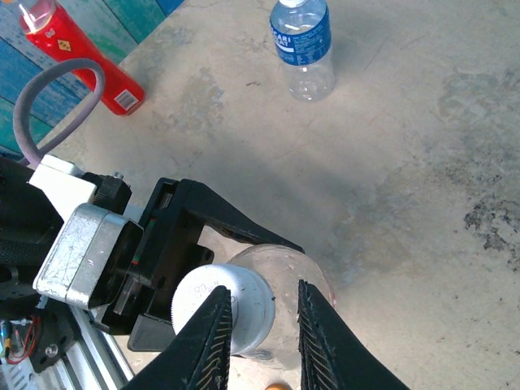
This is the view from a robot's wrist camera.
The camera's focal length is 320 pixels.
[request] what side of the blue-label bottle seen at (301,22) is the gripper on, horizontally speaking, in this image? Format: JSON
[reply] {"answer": "left"}
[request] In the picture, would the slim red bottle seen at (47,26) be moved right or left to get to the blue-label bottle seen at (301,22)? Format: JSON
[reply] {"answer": "right"}
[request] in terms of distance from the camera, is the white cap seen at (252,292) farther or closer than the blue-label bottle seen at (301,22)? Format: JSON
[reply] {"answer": "closer"}
